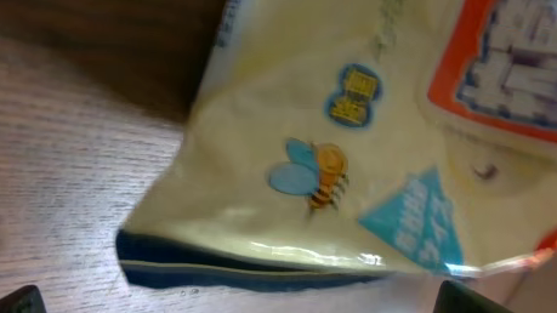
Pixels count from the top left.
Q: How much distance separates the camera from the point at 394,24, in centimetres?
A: Around 11.3 cm
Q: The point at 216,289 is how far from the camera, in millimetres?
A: Around 162 mm
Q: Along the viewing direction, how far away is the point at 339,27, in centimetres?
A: Around 10.9 cm
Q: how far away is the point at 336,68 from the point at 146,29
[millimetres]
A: Around 50 mm
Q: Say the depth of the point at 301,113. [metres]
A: Around 0.104 m
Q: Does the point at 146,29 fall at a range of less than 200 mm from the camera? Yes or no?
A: Yes
